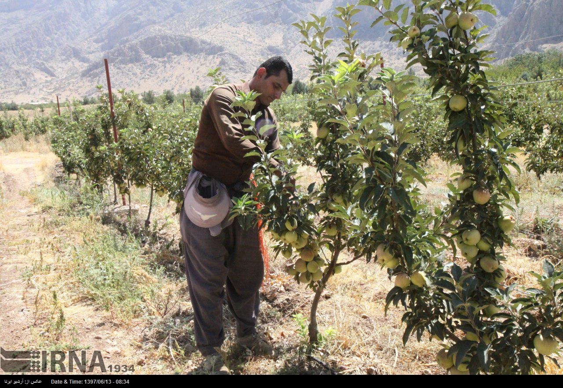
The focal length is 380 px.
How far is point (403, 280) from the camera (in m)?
1.706
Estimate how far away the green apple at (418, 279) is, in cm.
168.7
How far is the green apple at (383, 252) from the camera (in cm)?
170.3
